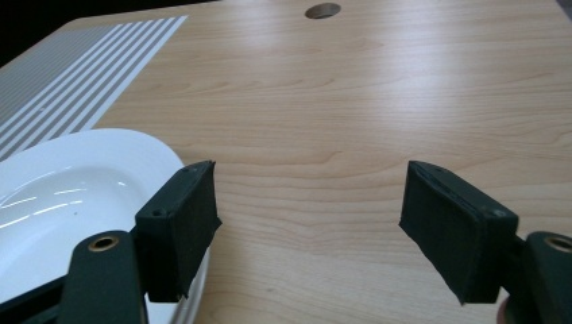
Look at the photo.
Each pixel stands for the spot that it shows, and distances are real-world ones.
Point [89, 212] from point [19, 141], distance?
8.8 in

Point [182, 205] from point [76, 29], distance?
26.6 in

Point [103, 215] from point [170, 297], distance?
6.3 in

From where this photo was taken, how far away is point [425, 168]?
3.6 in

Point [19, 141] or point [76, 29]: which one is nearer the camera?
Point [19, 141]

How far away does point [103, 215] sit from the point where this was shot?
7.9 in

